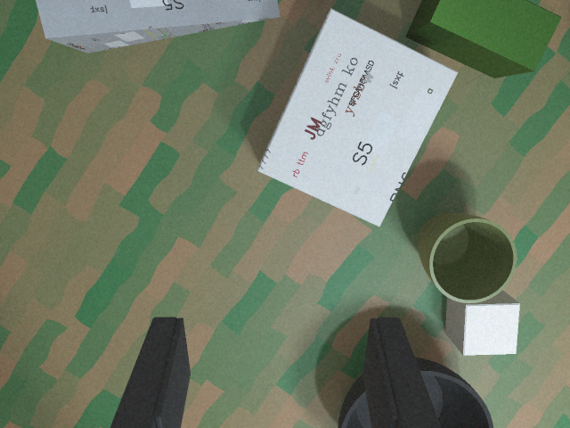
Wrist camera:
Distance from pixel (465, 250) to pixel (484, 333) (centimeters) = 6.1 centimetres
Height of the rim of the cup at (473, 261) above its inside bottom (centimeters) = 5.4 centimetres
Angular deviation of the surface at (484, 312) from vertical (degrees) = 90 degrees
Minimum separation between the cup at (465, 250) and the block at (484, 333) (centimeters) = 1.0 centimetres
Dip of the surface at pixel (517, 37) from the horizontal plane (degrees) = 0 degrees
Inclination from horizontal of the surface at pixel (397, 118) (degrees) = 0 degrees
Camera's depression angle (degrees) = 79 degrees
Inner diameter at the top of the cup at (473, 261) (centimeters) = 5.2 centimetres
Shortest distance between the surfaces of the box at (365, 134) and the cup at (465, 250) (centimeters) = 3.4 centimetres
